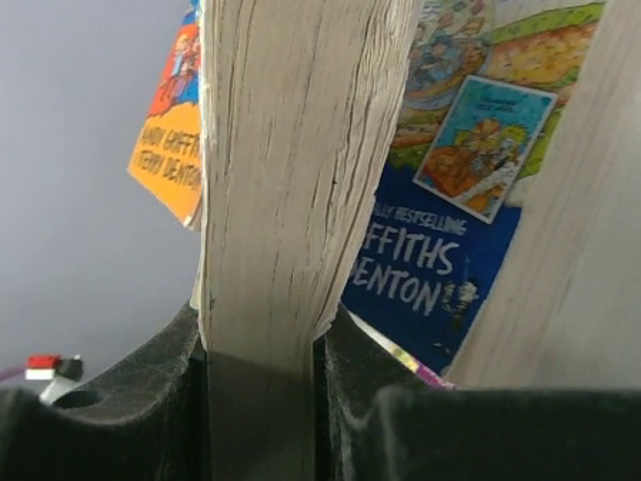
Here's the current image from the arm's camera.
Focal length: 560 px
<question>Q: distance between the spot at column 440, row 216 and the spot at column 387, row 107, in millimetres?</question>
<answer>That's roughly 90mm.</answer>
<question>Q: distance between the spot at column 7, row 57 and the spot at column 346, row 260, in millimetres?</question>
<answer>That's roughly 645mm.</answer>
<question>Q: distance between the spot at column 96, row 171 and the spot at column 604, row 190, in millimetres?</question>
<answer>That's roughly 669mm.</answer>
